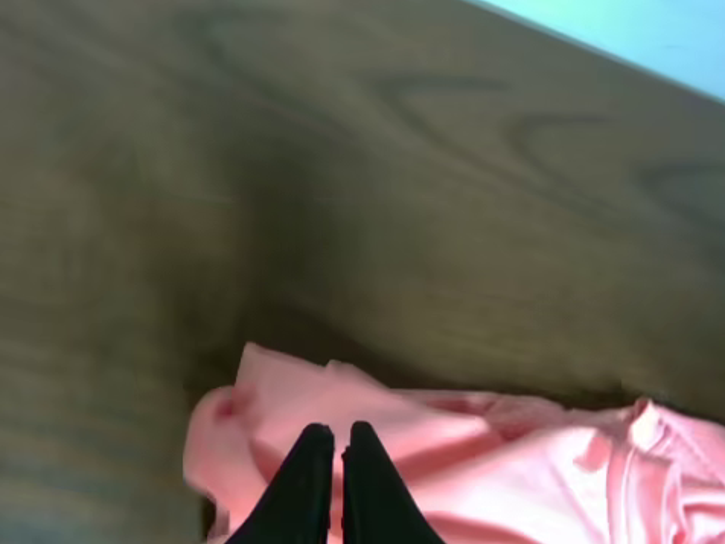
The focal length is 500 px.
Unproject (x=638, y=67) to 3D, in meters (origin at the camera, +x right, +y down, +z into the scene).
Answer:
(0.215, -0.160, 0.397)

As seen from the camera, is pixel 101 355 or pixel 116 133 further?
pixel 116 133

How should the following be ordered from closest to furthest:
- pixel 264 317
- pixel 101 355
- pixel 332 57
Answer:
1. pixel 101 355
2. pixel 264 317
3. pixel 332 57

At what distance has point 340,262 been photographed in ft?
0.814

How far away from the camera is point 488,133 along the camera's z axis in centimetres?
31.5

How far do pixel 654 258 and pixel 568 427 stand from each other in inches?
6.35

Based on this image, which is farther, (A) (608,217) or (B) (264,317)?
(A) (608,217)

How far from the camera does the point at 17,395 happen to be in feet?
0.591

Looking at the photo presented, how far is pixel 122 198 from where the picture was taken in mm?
218

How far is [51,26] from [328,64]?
143 millimetres

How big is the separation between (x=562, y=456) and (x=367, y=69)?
0.758ft

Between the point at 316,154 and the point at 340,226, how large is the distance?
42 millimetres

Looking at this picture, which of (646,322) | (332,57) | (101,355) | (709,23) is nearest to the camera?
(101,355)

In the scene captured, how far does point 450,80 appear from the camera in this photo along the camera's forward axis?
0.317 m

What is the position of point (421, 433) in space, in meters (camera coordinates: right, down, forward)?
(0.022, 0.063, 0.193)

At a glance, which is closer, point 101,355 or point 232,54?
point 101,355

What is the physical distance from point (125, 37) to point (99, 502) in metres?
0.218

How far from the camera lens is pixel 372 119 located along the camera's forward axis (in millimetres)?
285

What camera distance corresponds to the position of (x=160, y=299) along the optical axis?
0.691 ft

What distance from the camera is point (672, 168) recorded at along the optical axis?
0.371m

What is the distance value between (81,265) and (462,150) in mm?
217

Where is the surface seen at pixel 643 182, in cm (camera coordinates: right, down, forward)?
(19.5, -6.3, 35.4)

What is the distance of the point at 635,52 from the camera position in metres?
0.385
